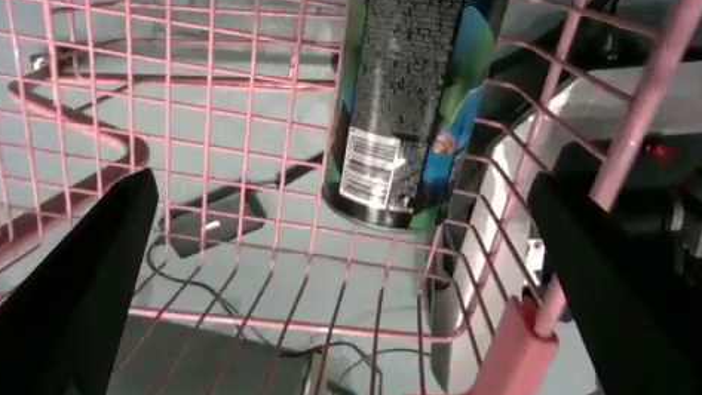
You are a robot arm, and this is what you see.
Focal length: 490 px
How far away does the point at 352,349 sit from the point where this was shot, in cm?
114.9 cm
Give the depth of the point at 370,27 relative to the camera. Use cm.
20.4 cm
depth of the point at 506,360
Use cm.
21.0 cm
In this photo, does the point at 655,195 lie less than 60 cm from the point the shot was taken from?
No
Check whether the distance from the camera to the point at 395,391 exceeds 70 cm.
Yes
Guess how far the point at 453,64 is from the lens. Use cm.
20.6 cm
